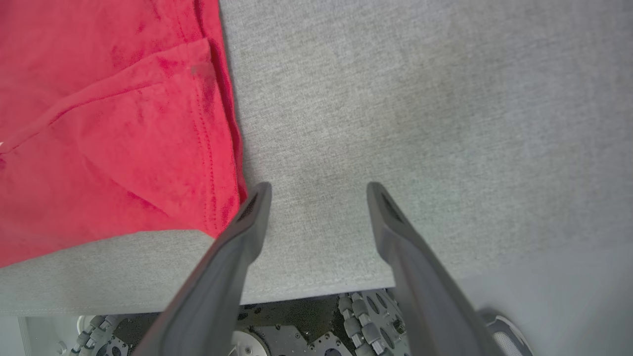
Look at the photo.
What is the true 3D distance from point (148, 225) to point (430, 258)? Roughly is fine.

156 millimeters

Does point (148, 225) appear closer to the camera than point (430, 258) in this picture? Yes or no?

no

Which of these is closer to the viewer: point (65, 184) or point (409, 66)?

point (409, 66)

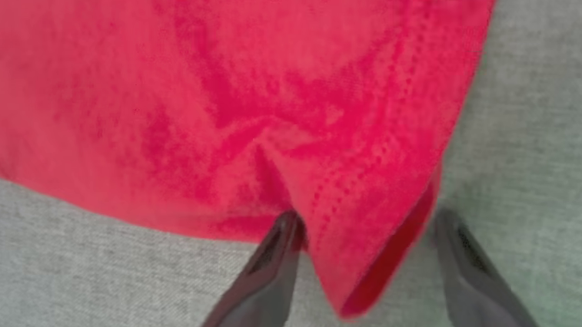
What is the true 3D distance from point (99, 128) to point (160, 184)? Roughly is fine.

24 millimeters

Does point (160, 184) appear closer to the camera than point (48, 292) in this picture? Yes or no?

yes

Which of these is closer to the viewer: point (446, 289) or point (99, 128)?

point (446, 289)

